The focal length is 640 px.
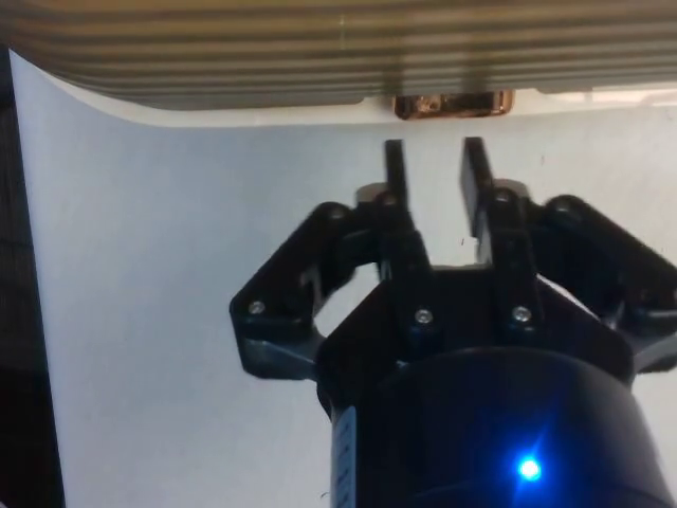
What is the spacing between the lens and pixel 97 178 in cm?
43.5

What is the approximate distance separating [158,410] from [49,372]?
0.294ft

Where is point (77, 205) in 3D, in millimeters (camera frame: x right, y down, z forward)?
(-180, -41, 445)

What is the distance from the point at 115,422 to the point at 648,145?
0.439 metres

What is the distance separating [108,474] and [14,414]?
1.134 meters

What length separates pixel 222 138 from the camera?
41.4 cm

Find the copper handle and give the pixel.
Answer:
(453, 105)

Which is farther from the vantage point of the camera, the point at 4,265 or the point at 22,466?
the point at 22,466

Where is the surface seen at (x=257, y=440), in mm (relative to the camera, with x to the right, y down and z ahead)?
(-67, 142, 520)

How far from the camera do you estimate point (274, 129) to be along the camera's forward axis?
40.7cm

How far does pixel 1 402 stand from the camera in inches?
59.30

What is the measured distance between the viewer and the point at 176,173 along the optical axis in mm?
428

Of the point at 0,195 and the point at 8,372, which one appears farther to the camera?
the point at 8,372

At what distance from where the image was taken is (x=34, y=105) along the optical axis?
1.376 ft

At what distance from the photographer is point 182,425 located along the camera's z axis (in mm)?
520

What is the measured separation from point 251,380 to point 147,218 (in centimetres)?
14.6

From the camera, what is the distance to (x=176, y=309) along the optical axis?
473mm

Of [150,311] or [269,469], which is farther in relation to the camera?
[269,469]
